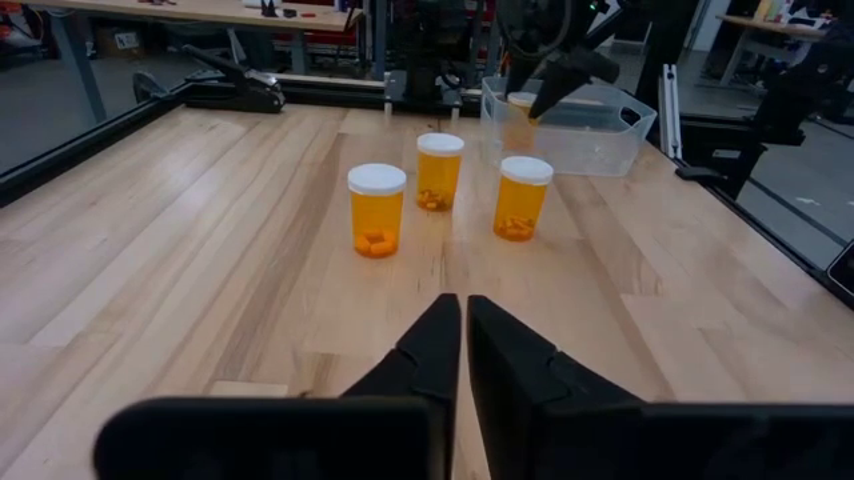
Q1. The white cap at 375,179 within 10 cm of the fingers' ends? (Y/N)
A1. N

